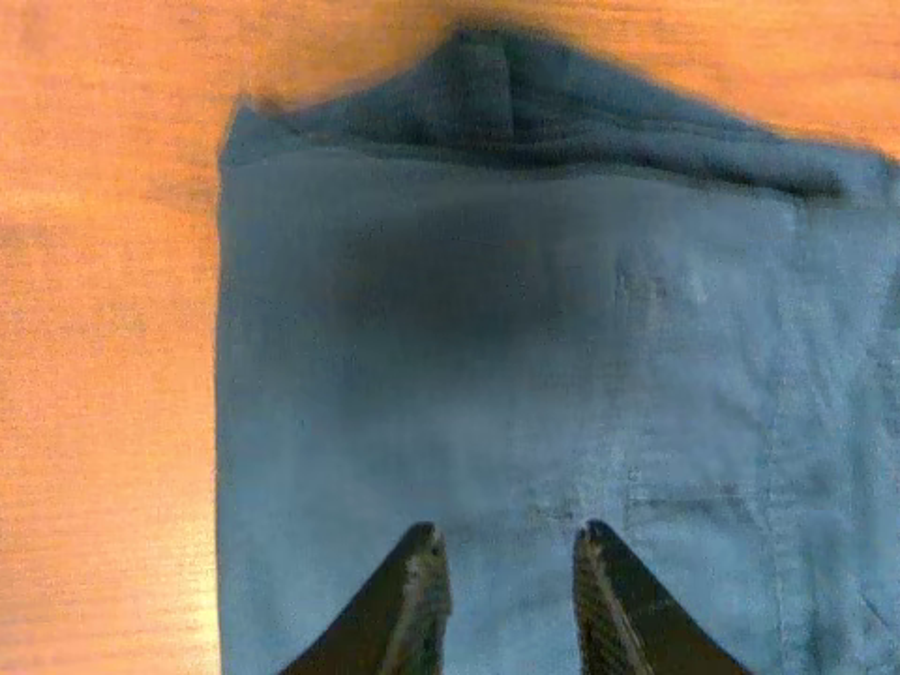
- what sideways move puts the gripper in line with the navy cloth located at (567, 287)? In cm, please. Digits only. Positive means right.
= 2.2
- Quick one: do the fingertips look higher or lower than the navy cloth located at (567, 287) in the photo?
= lower
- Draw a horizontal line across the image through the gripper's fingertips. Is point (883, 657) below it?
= yes
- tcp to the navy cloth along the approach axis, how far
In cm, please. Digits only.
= 14.4
